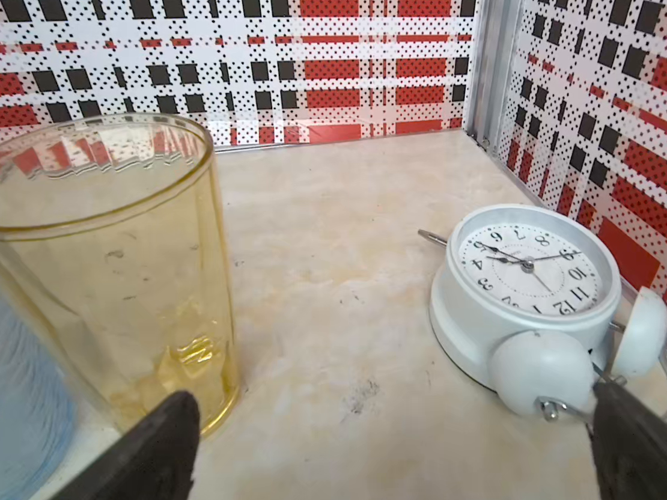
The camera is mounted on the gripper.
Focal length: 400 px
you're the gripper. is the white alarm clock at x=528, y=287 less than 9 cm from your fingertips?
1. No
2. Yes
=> 1
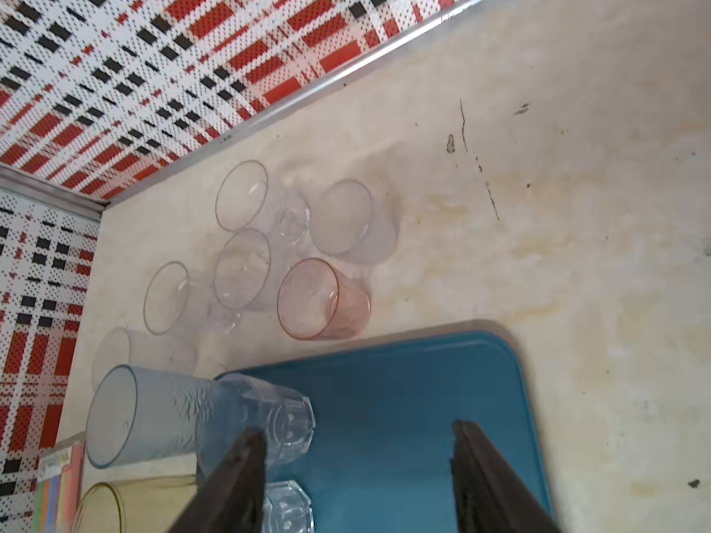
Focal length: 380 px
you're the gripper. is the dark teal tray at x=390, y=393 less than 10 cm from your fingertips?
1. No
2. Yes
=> 1
